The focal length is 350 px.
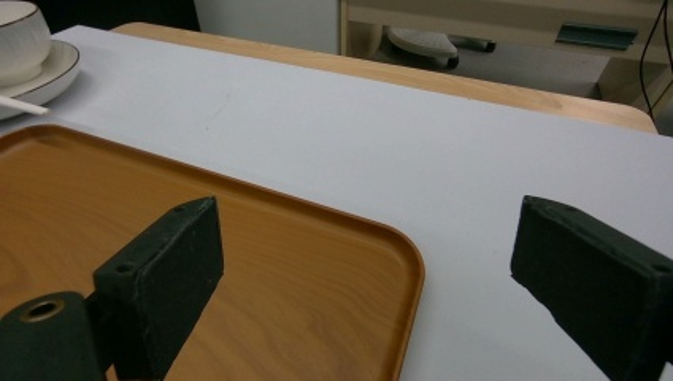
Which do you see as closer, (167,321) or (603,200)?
(167,321)

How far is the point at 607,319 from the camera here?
7.0 cm

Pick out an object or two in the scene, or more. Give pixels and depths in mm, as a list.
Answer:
- bowl (19, 40): 351 mm
- tray (119, 197): 264 mm

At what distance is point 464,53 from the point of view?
1.784m

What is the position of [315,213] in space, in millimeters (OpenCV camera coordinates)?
(-15, 17, 246)

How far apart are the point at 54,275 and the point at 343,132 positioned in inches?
9.53

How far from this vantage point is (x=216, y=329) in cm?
19.0

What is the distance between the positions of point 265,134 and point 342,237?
0.144 m

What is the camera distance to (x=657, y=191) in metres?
0.271

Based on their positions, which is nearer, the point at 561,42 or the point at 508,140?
the point at 508,140

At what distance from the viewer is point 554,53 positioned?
5.887ft

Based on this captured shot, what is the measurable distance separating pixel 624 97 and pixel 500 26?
1.889ft

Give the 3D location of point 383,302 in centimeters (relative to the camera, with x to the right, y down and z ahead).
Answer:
(2.8, 6.6, 20.2)

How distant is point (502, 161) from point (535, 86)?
1512 millimetres

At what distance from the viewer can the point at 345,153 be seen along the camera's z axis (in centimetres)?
30.6

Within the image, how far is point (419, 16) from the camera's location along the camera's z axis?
122.0cm

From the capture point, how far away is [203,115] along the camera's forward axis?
354mm

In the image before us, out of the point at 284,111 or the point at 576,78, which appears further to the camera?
the point at 576,78
